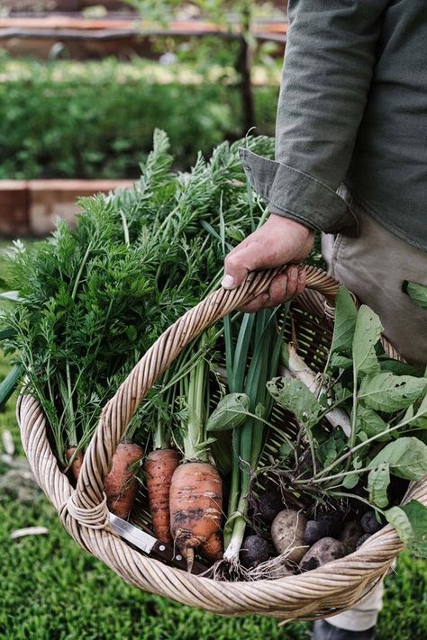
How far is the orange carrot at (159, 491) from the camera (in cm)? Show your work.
Edge pixels: (168, 449), (160, 542)
True size ≈ 16.2 cm
Size in pixels = √((168 − 160)² + (542 − 449)²) = 93 px
Focal length ≈ 750 px
Distance from the camera = focal length × true size / size in pixels = 750 × 16.2 / 93 = 130.6 cm
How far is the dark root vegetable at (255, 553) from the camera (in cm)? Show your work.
Edge pixels: (255, 534), (254, 567)
True size ≈ 5.3 cm
Size in pixels = √((255 − 254)² + (567 − 534)²) = 33 px
Distance from the camera = focal length × true size / size in pixels = 750 × 5.3 / 33 = 120.5 cm
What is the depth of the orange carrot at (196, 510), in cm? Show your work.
Edge pixels: (189, 462), (189, 571)
True size ≈ 18.0 cm
Size in pixels = 571 − 462 = 109 px
Distance from the camera = focal length × true size / size in pixels = 750 × 18.0 / 109 = 123.9 cm
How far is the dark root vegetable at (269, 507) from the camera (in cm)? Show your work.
Edge pixels: (270, 490), (270, 524)
True size ≈ 5.6 cm
Size in pixels = 524 − 490 = 34 px
Distance from the camera = focal length × true size / size in pixels = 750 × 5.6 / 34 = 123.5 cm
